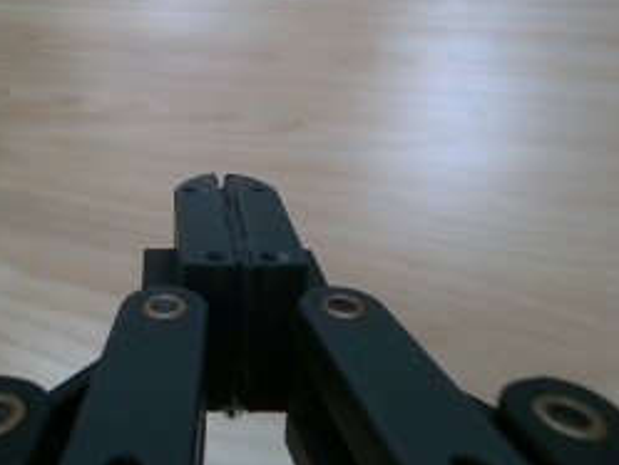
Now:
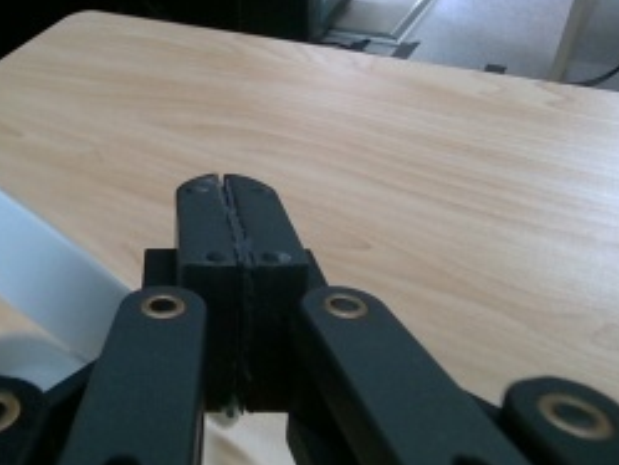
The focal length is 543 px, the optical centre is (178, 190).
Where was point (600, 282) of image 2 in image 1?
[189, 27]
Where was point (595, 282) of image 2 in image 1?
[186, 28]
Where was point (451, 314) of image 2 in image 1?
[85, 61]
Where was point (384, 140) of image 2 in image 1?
out of view
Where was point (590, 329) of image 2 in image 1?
[174, 50]
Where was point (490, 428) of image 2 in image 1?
on the gripper
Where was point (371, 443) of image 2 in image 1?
on the gripper
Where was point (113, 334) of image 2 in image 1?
on the gripper
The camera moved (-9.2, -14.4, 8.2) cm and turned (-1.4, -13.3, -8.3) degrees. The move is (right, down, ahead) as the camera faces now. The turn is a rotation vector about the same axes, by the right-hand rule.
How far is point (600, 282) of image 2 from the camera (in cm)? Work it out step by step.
Same point in image 1: (189, 27)
Lens distortion: small
Without the rotation = (189, 27) rotated by (1.4, 13.3, 8.3) degrees = (344, 19)
Disparity in y = 19 − 282 = -263 px
Pixels from centre = 19 − 190 = -171 px
Depth = (focal length × move down − pixels from centre × move ahead) / disparity = (543 × (-14.4) − (-171) × 8.2) / (-263) = (-7819.2 − (-1402.2)) / (-263) = -6417 / (-263) = 24.4 cm
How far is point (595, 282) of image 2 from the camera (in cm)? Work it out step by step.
Same point in image 1: (186, 28)
Lens distortion: small
Without the rotation = (186, 28) rotated by (1.4, 13.3, 8.3) degrees = (341, 20)
Disparity in y = 20 − 282 = -262 px
Pixels from centre = 20 − 190 = -170 px
Depth = (focal length × move down − pixels from centre × move ahead) / disparity = (543 × (-14.4) − (-170) × 8.2) / (-262) = (-7819.2 − (-1394)) / (-262) = -6425.2 / (-262) = 24.5 cm
